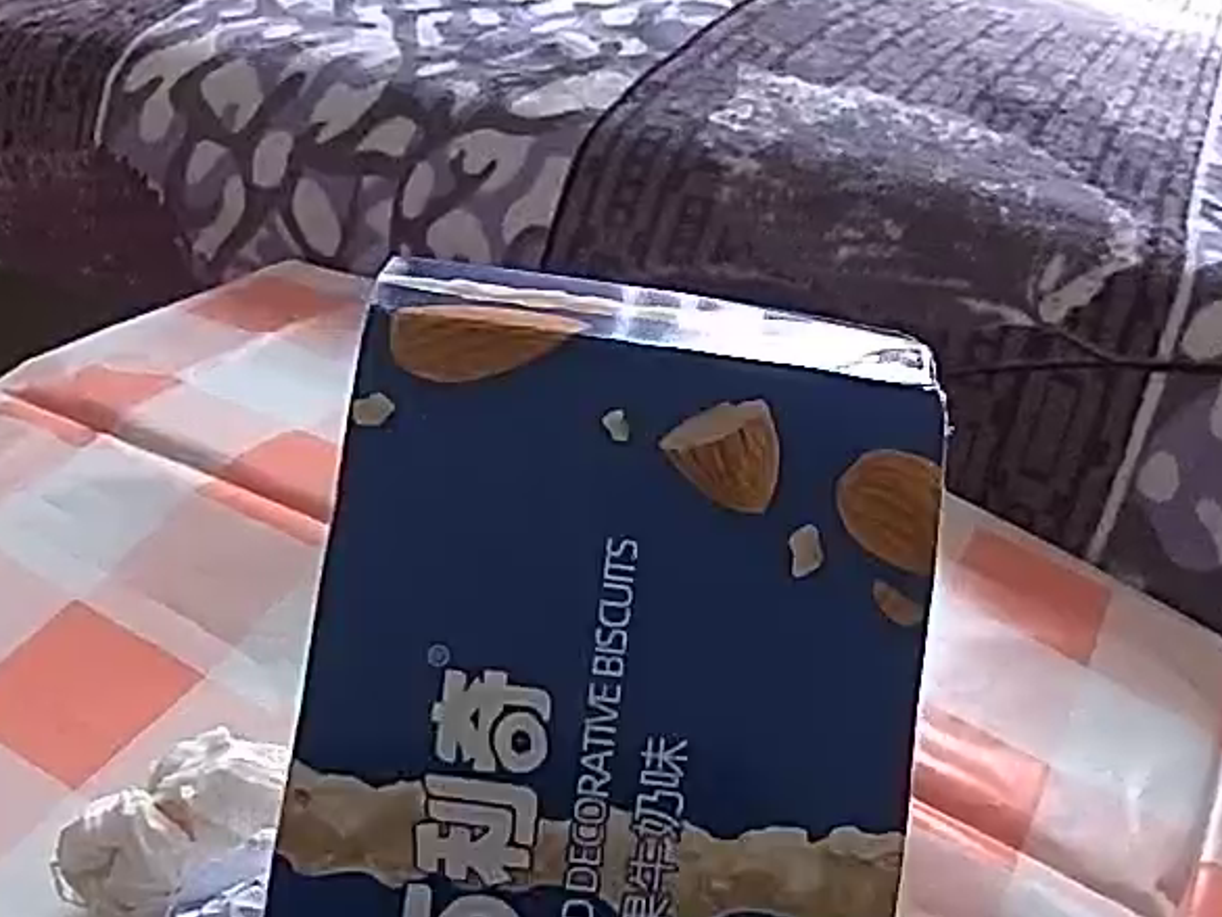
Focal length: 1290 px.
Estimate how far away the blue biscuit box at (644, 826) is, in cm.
11.0
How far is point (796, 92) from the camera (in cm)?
55.6
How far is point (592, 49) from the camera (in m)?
0.58
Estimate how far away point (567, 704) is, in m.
0.11
